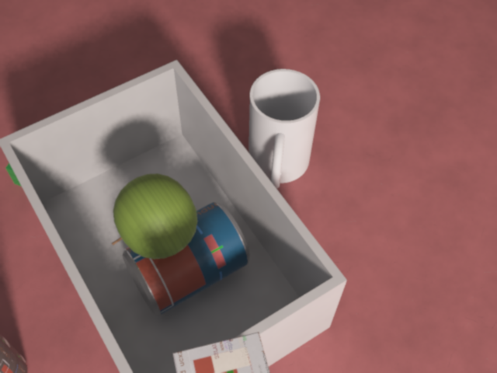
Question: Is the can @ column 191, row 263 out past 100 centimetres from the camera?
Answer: no

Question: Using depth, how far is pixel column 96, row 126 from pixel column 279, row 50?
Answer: ~29.5 centimetres

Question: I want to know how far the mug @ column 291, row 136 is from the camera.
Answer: ~65.8 centimetres

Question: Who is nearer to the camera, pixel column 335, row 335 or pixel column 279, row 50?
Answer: pixel column 335, row 335

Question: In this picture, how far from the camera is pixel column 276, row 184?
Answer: ~67.0 centimetres

